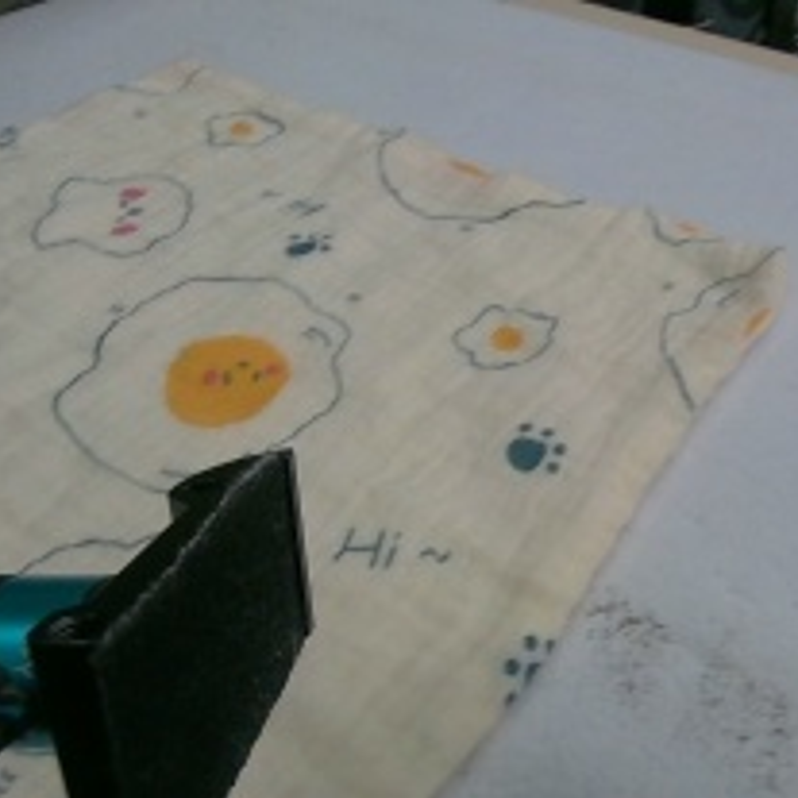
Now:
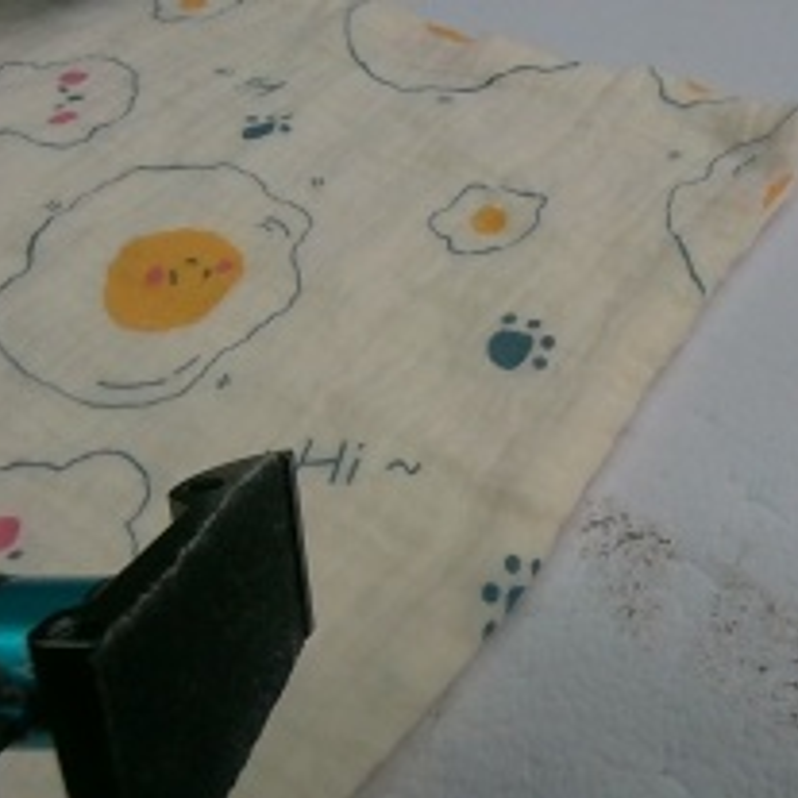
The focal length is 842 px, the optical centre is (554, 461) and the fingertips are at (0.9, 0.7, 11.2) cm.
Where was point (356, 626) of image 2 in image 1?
[396, 693]
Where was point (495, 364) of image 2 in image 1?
[513, 467]
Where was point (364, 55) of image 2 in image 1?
[395, 185]
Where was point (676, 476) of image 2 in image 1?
[669, 569]
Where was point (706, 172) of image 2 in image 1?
[695, 303]
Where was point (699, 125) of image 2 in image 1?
[689, 261]
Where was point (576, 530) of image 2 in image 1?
[584, 614]
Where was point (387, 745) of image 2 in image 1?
out of view
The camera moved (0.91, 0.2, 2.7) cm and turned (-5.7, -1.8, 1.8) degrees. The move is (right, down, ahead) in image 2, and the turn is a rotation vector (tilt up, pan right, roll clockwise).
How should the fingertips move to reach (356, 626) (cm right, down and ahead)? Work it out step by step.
Match in image 1: (396, 693)
Lens distortion: small
Corrected for the turn = (396, 693) rotated by (5.7, 1.8, -1.8) degrees = (432, 608)
Parallax in x = 432 − 356 = 76 px
Pixels from centre = 432 − 554 = -122 px
Depth = (focal length × move right − pixels from centre × move ahead) ÷ parallax = (842 × 0.91 − (-122) × 2.7) ÷ 76 = (766.22 − (-329.4)) ÷ 76 = 1095.62 ÷ 76 = 14.4 cm
Right of the camera = (x − centre x) × depth ÷ focal length = (356 − 554) × 14.4 ÷ 842 = -3.4 cm
Down from the camera = (y − centre y) × depth ÷ focal length = (626 − 461) × 14.4 ÷ 842 = 2.8 cm
From the fingertips = (right, down, depth) − fingertips = (-3.4, 2.8, 14.4) − (0.9, 0.7, 11.2) = (-4.3, 2.1, 3.2) cm
Between the fingers? no
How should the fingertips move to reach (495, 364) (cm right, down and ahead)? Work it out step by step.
Match in image 1: (513, 467)
Lens distortion: small
Corrected for the turn = (513, 467) rotated by (5.7, 1.8, -1.8) degrees = (538, 384)
Parallax in x = 538 − 495 = 43 px
Pixels from centre = 538 − 554 = -16 px
Depth = (focal length × move right − pixels from centre × move ahead) ÷ parallax = (842 × 0.91 − (-16) × 2.7) ÷ 43 = (766.22 − (-43.2)) ÷ 43 = 809.42 ÷ 43 = 18.8 cm
Right of the camera = (x − centre x) × depth ÷ focal length = (495 − 554) × 18.8 ÷ 842 = -1.3 cm
Down from the camera = (y − centre y) × depth ÷ focal length = (364 − 461) × 18.8 ÷ 842 = -2.2 cm
From the fingertips = (right, down, depth) − fingertips = (-1.3, -2.2, 18.8) − (0.9, 0.7, 11.2) = (-2.2, -2.9, 7.6) cm
Between the fingers? no
